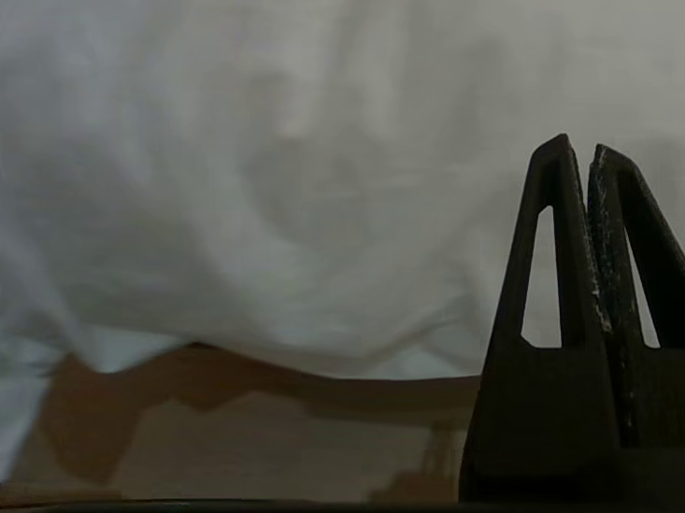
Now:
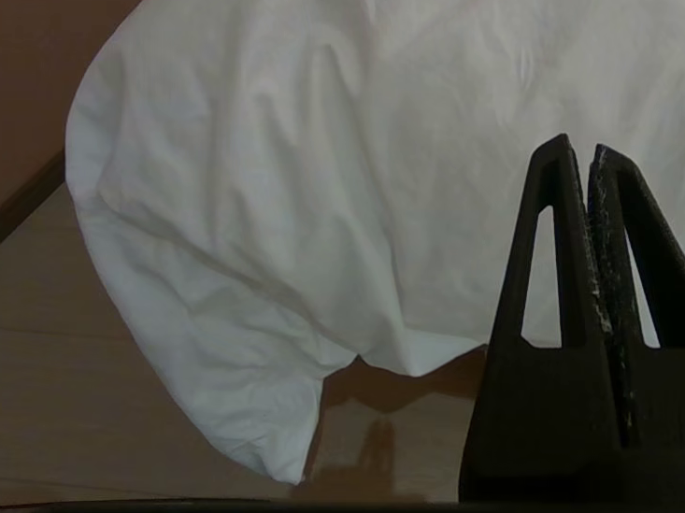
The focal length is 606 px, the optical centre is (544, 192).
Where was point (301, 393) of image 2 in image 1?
[12, 392]
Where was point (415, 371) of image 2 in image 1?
[106, 368]
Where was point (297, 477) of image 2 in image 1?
[0, 476]
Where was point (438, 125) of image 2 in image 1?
[37, 129]
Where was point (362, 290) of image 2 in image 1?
[15, 289]
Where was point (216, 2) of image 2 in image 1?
out of view
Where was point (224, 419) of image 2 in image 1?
out of view
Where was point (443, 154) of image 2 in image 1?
[46, 157]
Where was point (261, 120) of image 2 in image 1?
out of view
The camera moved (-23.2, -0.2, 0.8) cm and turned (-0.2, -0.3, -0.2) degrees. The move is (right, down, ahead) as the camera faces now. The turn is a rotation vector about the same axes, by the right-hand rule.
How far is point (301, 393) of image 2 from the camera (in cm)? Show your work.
Match in image 1: (12, 392)
Lens distortion: too large to triangulate
Depth by eye ≈ 47.6 cm
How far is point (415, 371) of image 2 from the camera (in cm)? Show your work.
Match in image 1: (106, 368)
Lens distortion: too large to triangulate
Depth by eye ≈ 44.2 cm
